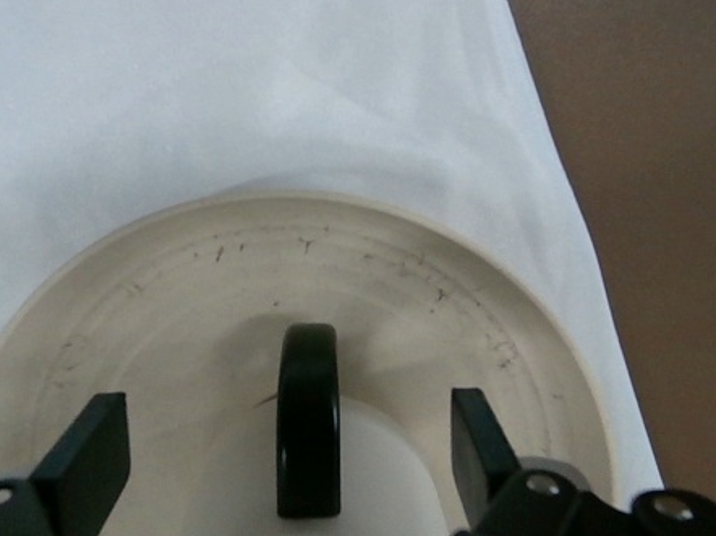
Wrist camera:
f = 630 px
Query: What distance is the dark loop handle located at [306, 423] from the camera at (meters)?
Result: 0.164
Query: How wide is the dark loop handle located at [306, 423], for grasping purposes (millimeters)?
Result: 17
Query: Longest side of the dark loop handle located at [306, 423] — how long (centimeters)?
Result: 5.5
